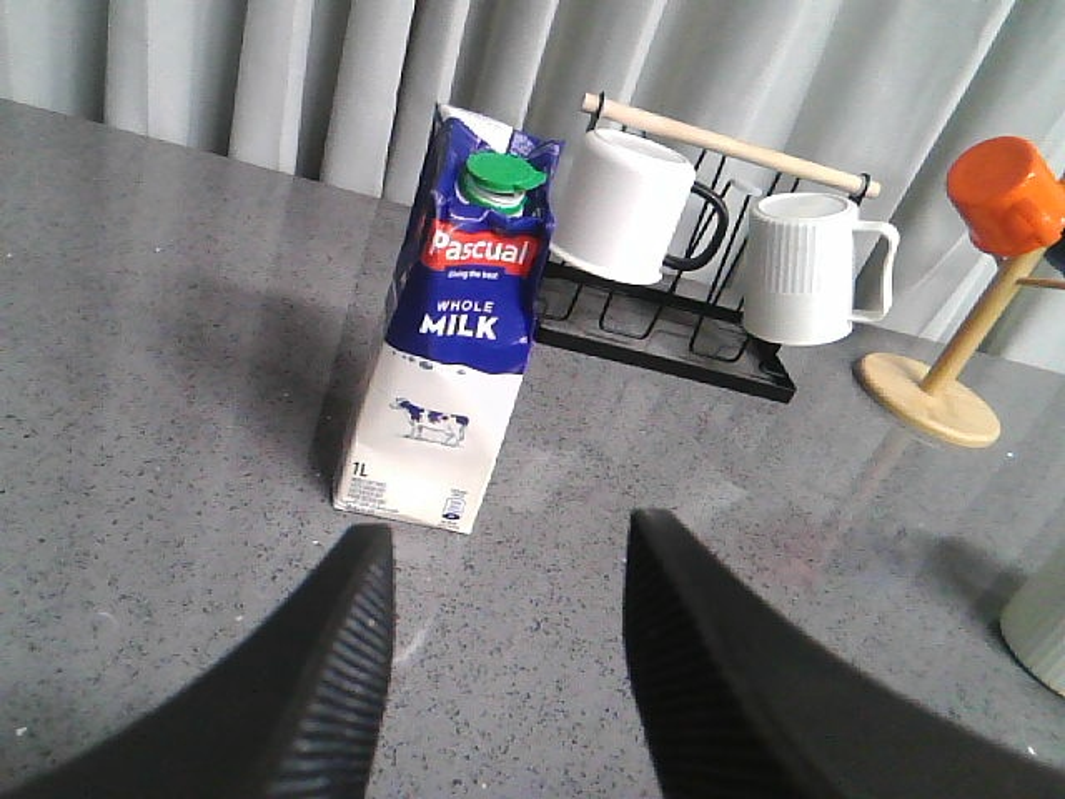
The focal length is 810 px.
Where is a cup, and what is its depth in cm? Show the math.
Pixel: (796, 273)
Edge pixels: (809, 345), (826, 193)
Size in the image = √((826 - 809)² + (345 - 193)²) = 153 px
Physical size ≈ 11.5 cm
Distance = focal length · physical size / size in the image = 810 · 11.5 / 153 = 60.9 cm
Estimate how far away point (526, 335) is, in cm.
37.4
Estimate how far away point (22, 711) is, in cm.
29.1
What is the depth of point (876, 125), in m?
0.781
